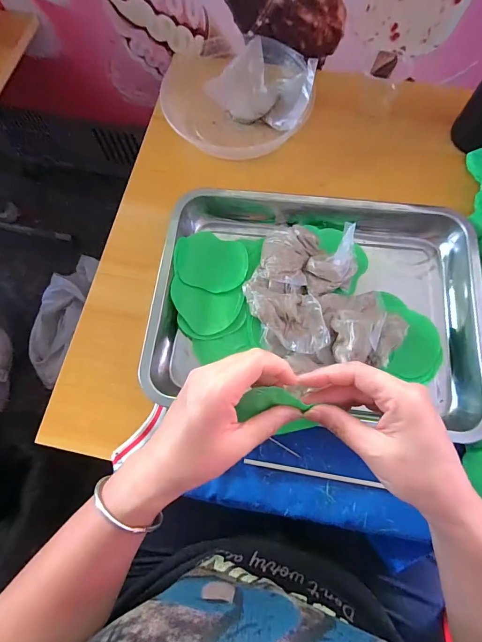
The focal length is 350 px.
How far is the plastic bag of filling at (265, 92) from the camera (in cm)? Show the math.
Opposite edges: (207, 82), (297, 125)
Physical span ≈ 13.7 cm
Span in pixels = √((297 − 207)² + (125 − 82)²) = 100 px
Distance = focal length × physical span / span in pixels = 350 × 13.7 / 100 = 48.0 cm
